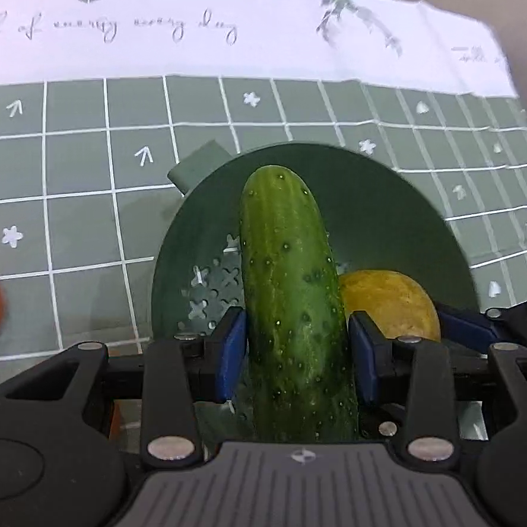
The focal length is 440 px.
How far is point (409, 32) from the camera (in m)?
0.487
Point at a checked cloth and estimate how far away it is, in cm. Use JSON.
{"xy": [63, 151], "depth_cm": 26.7}
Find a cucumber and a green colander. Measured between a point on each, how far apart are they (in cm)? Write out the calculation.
Cucumber: pixel (295, 293), depth ≈ 14.0 cm
Green colander: pixel (396, 204), depth ≈ 28.1 cm
Offset in the image plane ≈ 7.0 cm
Depth offset = 28.1 - 14.0 = 14.1 cm
Distance = √(offset in the image plane² + depth offset²) = √(7.0² + 14.1²) = 15.7 cm
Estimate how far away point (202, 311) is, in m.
0.265
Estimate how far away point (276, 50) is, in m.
0.383
